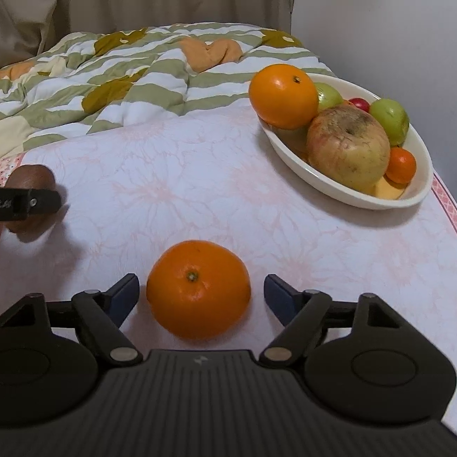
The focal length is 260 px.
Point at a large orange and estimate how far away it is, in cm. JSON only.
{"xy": [199, 286], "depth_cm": 12.5}
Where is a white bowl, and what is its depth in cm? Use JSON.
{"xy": [417, 189], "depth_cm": 18.0}
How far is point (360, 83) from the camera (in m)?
0.741
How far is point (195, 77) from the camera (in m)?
0.675
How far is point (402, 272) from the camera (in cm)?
16.5
